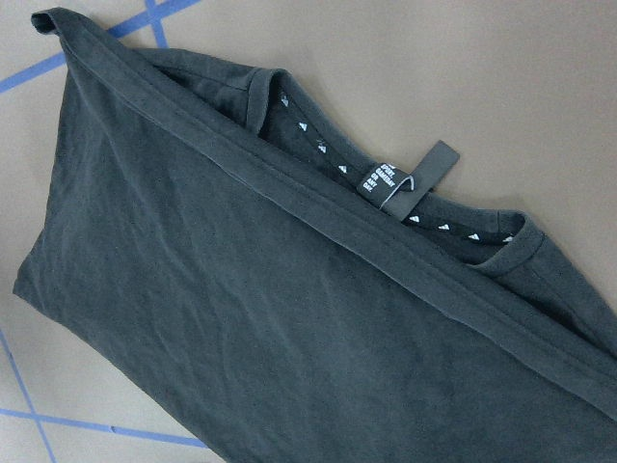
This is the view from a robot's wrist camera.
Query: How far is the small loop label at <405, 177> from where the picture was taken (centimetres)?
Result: 28.0
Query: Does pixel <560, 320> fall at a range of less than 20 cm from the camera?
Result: No.
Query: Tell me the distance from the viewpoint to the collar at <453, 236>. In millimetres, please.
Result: 286
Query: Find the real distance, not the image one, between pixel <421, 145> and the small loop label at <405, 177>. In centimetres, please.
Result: 2.3
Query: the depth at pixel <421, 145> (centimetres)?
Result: 27.9
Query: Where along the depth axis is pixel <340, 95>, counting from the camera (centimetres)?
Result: 29.2
